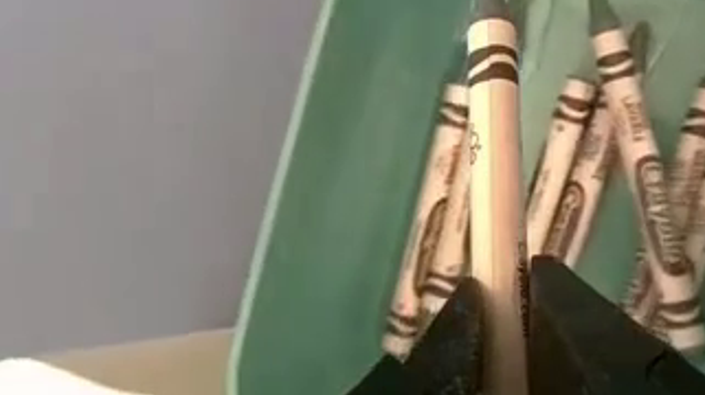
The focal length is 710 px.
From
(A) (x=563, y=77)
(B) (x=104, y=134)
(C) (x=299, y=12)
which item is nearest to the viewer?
(A) (x=563, y=77)

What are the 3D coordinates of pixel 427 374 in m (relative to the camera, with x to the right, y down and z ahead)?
(0.007, 0.017, 0.069)

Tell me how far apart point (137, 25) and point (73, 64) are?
30mm

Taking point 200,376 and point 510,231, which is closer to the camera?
point 510,231

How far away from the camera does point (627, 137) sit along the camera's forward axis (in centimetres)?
16.9

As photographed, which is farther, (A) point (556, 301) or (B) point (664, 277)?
(B) point (664, 277)

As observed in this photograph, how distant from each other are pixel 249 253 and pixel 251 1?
80mm

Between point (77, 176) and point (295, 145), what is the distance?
135mm

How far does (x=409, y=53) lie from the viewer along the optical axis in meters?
0.18

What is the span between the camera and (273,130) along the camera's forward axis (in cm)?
22.5

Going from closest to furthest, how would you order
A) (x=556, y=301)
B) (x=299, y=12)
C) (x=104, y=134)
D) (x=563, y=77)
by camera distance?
(x=556, y=301), (x=563, y=77), (x=299, y=12), (x=104, y=134)

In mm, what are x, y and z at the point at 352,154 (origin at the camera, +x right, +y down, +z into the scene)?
(0, -11, 176)

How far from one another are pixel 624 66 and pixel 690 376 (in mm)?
116

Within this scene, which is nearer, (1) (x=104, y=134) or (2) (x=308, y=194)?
(2) (x=308, y=194)

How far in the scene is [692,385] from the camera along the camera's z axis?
6.6 centimetres

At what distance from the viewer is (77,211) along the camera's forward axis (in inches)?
10.17

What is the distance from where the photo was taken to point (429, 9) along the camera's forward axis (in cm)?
17.7

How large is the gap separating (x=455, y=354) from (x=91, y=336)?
8.35 inches

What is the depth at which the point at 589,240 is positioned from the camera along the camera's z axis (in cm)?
17.9

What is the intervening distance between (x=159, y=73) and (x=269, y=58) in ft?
0.14

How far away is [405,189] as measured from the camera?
0.642ft

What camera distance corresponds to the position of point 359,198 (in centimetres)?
18.5

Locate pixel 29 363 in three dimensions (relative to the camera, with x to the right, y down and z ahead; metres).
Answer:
(-0.070, 0.036, 0.162)
